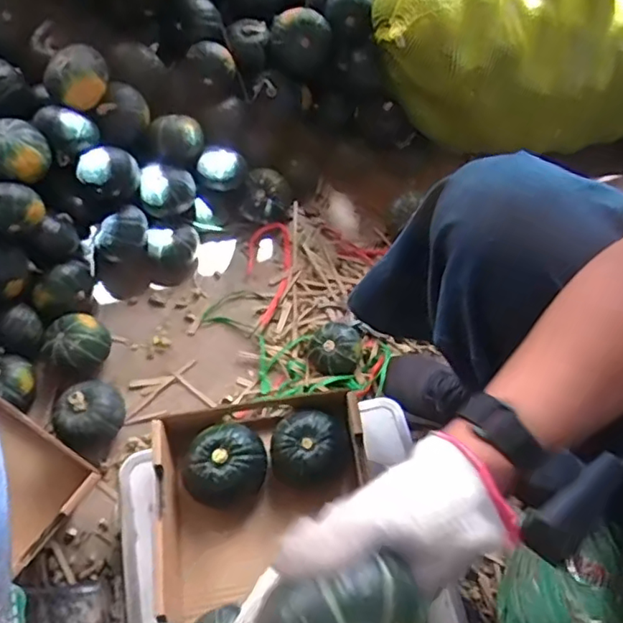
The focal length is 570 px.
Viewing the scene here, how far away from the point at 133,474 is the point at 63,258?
336 mm

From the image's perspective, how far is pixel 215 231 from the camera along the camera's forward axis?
2.967 ft

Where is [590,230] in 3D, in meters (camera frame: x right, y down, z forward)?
(0.196, -0.057, 0.391)

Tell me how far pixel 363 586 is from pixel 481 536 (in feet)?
0.268

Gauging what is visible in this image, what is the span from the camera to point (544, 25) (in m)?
0.830

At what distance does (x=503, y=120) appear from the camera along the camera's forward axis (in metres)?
0.924

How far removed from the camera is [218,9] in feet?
2.779

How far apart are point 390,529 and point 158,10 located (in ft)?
2.715

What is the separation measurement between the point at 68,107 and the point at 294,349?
433 mm

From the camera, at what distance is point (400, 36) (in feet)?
2.446

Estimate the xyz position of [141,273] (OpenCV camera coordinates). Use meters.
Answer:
(-0.250, -0.055, 0.874)

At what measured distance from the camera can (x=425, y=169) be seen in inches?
38.12

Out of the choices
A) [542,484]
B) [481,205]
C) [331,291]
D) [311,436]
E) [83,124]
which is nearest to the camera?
[542,484]

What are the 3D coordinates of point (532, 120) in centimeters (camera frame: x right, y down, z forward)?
(37.0, -31.6, 93.6)

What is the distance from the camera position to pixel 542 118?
934 mm

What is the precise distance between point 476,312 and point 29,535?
539mm

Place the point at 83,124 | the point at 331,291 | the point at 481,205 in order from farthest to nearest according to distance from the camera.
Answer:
the point at 331,291 → the point at 83,124 → the point at 481,205

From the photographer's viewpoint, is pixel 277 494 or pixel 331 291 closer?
pixel 277 494

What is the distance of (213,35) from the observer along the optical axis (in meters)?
0.852

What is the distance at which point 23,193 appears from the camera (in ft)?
2.366

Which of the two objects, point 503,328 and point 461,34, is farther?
point 461,34

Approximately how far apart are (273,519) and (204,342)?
0.297 metres

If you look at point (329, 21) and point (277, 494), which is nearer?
point (277, 494)
